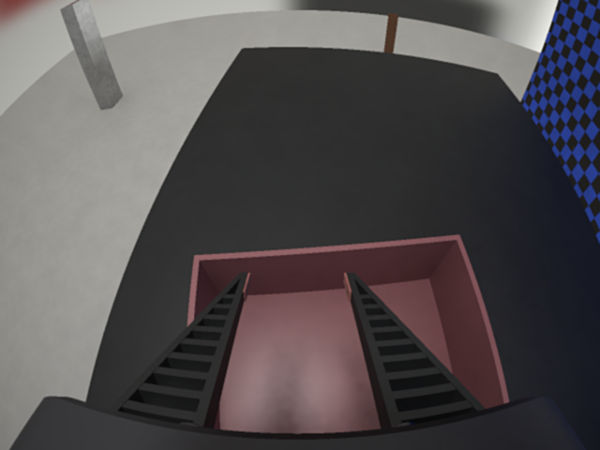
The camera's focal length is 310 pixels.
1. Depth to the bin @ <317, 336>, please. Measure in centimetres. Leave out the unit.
25.9
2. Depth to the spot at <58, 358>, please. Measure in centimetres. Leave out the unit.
101.0
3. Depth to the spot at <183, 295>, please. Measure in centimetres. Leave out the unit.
28.6
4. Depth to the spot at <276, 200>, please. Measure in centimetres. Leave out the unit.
35.5
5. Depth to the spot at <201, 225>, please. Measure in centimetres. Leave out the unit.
33.6
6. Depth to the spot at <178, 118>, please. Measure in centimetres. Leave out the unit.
199.4
